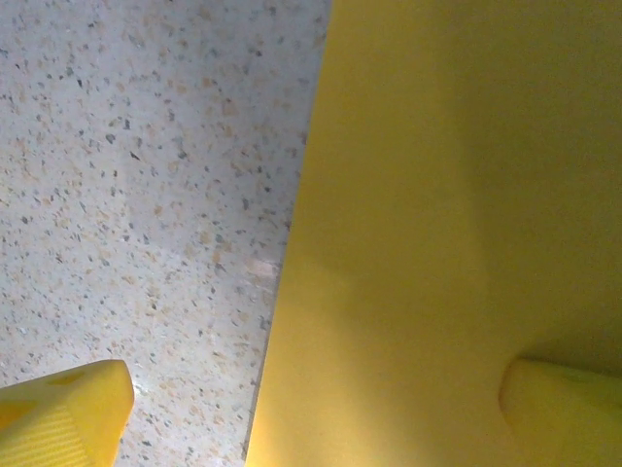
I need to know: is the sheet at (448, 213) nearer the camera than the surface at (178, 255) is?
Yes.
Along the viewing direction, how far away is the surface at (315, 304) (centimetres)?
10.9
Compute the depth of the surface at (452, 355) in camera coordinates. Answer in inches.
3.8
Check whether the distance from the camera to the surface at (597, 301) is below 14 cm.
Yes.
